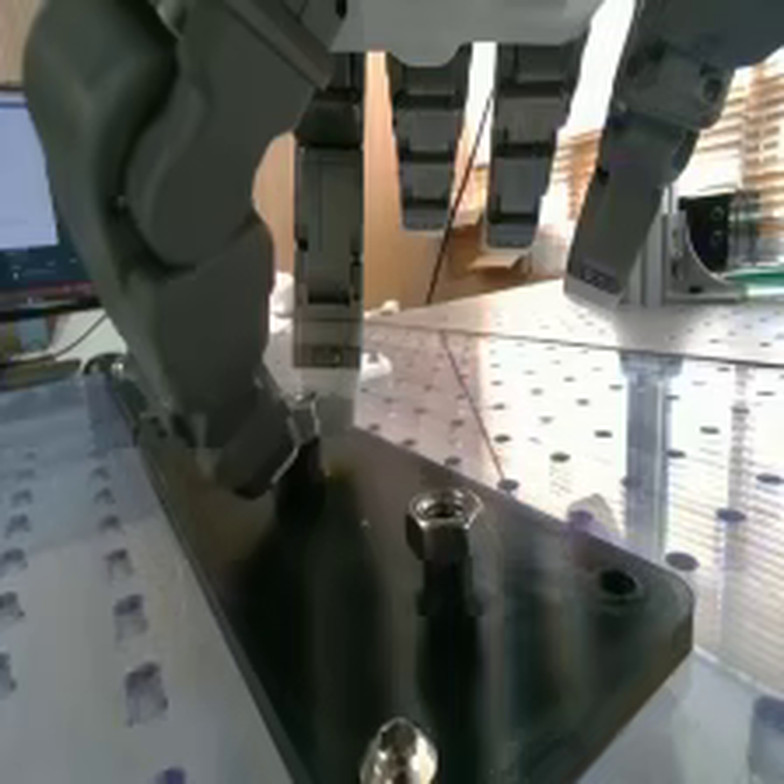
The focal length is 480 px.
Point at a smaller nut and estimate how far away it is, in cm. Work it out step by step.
Pixel: (446, 509)
Endpoints: (407, 530), (467, 530)
Size in pixels = 467 - 407 = 60 px
Real size ≈ 1.1 cm
Depth = focal length · real size / size in pixels = 480 · 1.1 / 60 = 8.8 cm
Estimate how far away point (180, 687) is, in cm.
8.6
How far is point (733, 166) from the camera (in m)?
2.045
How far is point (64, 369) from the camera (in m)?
0.786
